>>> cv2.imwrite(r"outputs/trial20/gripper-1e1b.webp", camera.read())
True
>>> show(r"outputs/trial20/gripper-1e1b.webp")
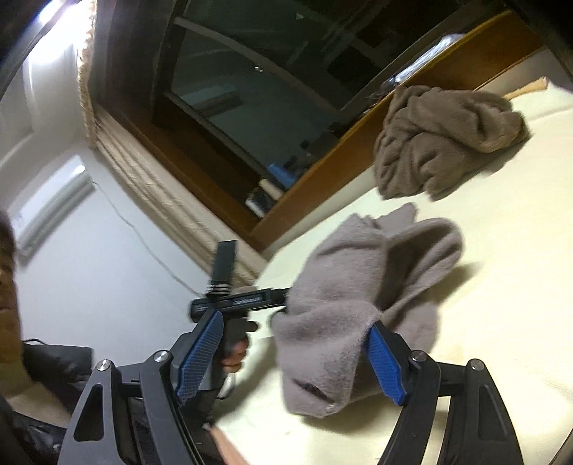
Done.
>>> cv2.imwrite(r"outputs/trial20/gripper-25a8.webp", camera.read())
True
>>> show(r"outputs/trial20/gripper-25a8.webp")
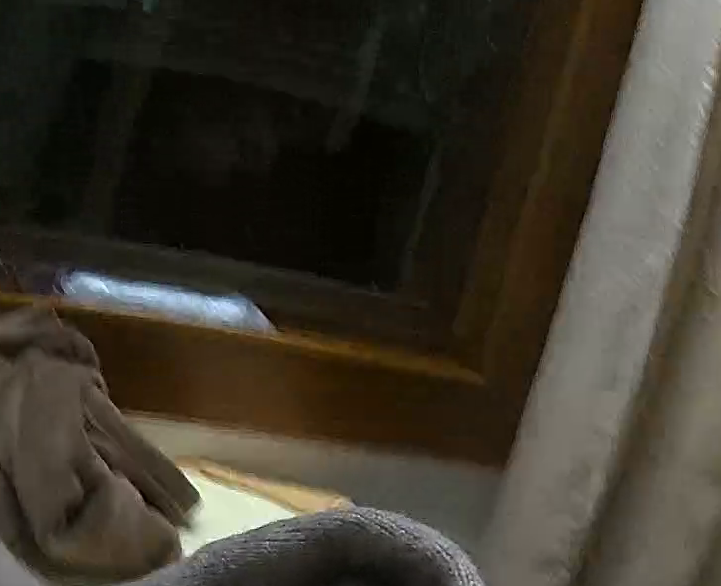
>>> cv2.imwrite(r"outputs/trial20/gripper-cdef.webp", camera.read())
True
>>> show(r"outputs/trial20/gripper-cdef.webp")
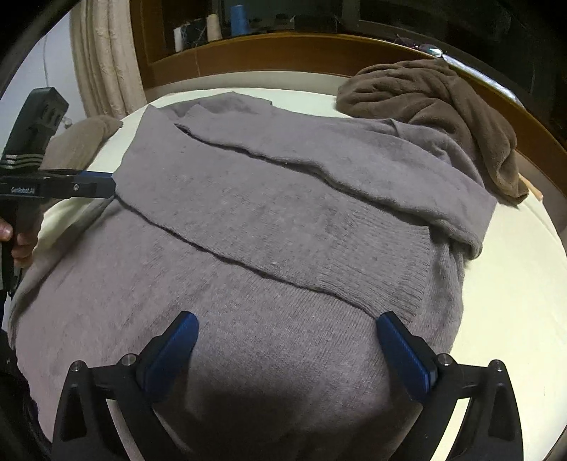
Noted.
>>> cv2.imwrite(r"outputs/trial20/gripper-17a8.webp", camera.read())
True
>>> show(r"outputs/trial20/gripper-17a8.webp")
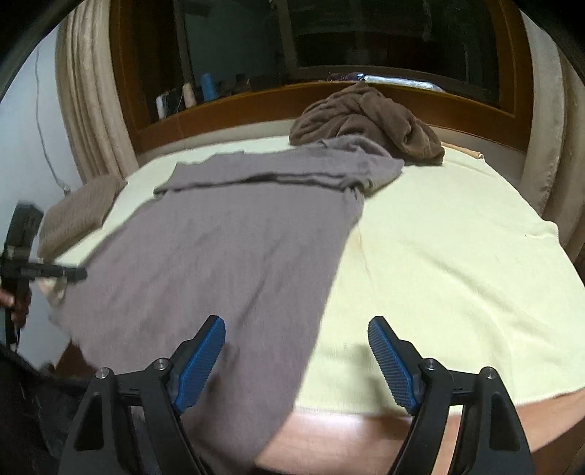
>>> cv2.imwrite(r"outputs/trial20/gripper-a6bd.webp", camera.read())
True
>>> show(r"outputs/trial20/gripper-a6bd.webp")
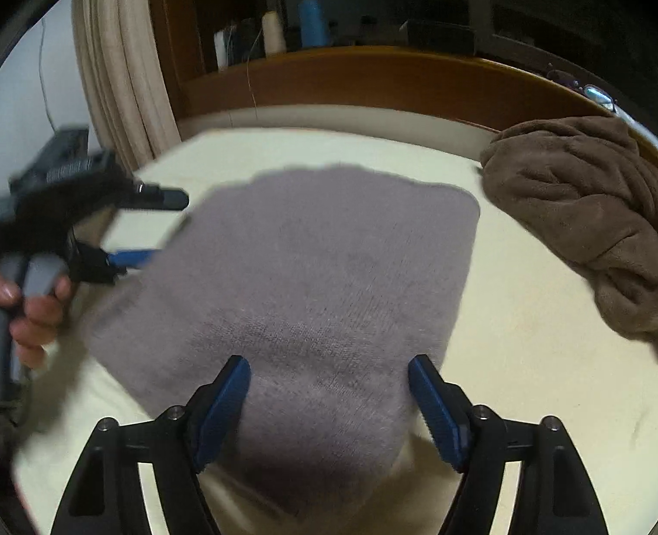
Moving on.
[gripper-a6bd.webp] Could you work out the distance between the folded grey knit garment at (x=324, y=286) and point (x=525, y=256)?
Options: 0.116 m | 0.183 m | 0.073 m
0.183 m
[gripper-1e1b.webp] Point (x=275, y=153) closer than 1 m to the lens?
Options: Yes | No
Yes
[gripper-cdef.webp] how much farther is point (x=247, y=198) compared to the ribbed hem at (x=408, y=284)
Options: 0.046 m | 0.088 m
0.046 m
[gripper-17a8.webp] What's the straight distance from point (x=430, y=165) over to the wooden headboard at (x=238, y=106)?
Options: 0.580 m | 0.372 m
0.580 m
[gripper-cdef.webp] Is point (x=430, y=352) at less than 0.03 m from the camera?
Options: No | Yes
No
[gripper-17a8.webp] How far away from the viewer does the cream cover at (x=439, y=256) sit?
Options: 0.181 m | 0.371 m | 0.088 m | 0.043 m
0.181 m
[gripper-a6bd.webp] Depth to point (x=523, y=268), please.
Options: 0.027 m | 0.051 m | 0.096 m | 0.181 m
0.181 m
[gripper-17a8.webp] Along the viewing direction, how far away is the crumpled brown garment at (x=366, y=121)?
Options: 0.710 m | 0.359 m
0.359 m
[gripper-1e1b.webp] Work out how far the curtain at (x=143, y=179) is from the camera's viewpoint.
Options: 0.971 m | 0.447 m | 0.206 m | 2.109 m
0.971 m
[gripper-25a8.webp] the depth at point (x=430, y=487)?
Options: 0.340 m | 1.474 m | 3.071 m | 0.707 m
0.707 m
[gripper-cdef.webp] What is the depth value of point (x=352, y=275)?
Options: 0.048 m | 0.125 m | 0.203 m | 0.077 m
0.125 m
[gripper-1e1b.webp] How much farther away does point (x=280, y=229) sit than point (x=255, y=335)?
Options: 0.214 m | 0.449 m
0.449 m
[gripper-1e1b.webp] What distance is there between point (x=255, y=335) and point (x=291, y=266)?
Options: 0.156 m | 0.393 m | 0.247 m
0.247 m
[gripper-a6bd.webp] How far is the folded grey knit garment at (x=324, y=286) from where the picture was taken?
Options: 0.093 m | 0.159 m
0.159 m
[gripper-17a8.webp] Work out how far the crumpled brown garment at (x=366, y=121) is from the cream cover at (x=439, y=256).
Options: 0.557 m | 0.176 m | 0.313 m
0.313 m
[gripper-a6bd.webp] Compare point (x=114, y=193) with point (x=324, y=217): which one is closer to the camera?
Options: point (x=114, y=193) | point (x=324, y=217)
point (x=114, y=193)
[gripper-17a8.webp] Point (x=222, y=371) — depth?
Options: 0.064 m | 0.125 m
0.125 m
